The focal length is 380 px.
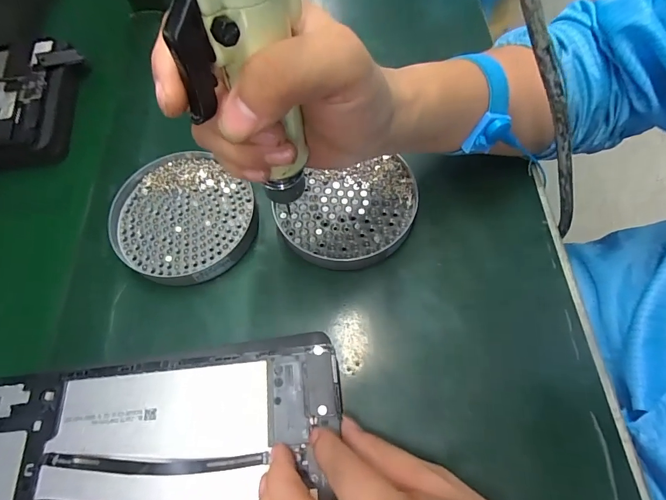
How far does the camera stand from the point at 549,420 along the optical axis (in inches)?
9.82

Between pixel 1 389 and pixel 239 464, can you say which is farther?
pixel 1 389

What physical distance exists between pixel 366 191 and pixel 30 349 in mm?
300

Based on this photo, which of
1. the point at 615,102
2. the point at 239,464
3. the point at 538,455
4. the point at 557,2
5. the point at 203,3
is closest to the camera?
the point at 203,3

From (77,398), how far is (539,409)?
0.299 metres

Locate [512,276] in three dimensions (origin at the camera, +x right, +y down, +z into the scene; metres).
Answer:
(0.135, 0.020, 0.288)

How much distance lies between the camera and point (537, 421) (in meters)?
0.250

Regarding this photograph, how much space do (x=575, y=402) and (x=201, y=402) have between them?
9.51 inches

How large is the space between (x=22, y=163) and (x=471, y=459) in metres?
0.451

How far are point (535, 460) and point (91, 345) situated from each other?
1.041ft

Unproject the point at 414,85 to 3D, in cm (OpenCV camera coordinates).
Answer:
(4.6, -9.2, 21.6)

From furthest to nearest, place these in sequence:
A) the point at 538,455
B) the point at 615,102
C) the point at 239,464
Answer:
the point at 615,102 → the point at 538,455 → the point at 239,464

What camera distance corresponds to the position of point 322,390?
239mm

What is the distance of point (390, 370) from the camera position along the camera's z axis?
0.878 feet

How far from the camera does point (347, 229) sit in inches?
11.97

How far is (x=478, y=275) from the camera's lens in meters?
0.291

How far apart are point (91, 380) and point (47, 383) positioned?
0.091 ft

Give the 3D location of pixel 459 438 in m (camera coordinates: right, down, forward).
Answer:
(0.082, 0.122, 0.250)

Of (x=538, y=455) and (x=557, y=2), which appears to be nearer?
(x=538, y=455)

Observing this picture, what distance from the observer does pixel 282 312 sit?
0.289 meters

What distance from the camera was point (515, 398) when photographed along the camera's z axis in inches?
10.11

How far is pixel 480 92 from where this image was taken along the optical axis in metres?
0.243

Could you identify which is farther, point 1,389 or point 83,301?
point 83,301
